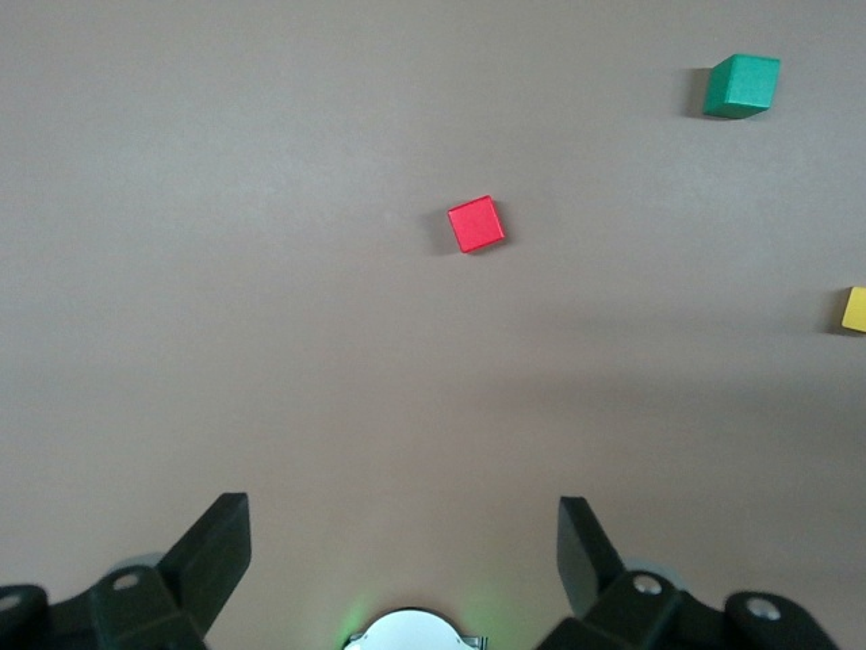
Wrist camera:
Not the length, the width: how wide is the red cube at column 475, row 222? Report lengths in cm. A rough figure will do. Answer in a sentence.
The real-world width of the red cube at column 475, row 222 is close to 5 cm.
What's the depth to the green cube at column 742, row 85? Report lengths in cm. A rough figure will do. Answer in a sentence.
The green cube at column 742, row 85 appears at a camera distance of 54 cm.
What distance separates the red cube at column 475, row 222 from the camera? Report lengths in cm. A rough figure will do. Answer in a sentence.
From the viewpoint of this photo, the red cube at column 475, row 222 is 57 cm away.
I'm wondering how far the red cube at column 475, row 222 is from the green cube at column 742, row 85. Report lengths in cm. A rough figure will do. Answer in a sentence.
The actual distance between the green cube at column 742, row 85 and the red cube at column 475, row 222 is close to 31 cm.
